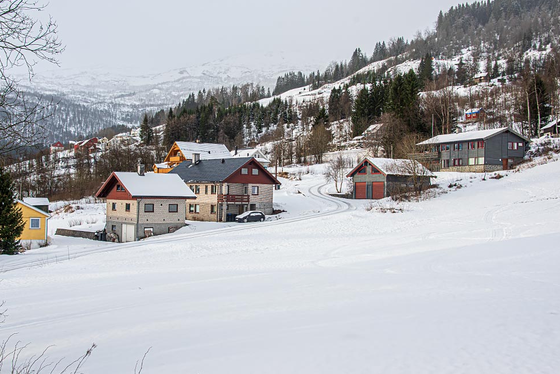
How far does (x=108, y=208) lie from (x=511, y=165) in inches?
2148

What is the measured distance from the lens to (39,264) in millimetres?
24157

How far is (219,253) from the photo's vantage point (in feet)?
88.0

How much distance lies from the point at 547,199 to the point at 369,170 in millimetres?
21375

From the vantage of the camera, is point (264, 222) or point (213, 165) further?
point (213, 165)

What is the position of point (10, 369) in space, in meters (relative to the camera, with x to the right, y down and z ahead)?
(-5.64, 3.80, 8.60)

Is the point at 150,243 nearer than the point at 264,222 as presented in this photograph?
Yes

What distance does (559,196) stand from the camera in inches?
1540

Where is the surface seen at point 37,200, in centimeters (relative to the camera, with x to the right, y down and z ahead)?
(-3026, 165, 5063)

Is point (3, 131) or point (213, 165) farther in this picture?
point (213, 165)

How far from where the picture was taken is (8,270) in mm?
22017

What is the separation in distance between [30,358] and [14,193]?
104 ft

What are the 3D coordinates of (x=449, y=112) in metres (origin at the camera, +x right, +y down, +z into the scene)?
(31.45, -13.94, 79.01)

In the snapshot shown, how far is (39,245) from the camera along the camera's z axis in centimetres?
3812

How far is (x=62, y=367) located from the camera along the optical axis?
8796 mm

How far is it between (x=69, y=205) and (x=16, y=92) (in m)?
63.5

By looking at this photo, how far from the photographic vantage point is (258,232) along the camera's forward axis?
33.9 metres

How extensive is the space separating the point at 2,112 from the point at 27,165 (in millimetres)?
5064

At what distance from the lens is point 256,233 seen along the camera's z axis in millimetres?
33687

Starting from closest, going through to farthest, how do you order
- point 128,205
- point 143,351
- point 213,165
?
point 143,351, point 128,205, point 213,165

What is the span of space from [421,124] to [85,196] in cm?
6227

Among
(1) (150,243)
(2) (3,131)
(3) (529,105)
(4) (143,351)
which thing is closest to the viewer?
(2) (3,131)

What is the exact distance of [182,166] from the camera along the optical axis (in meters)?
53.0
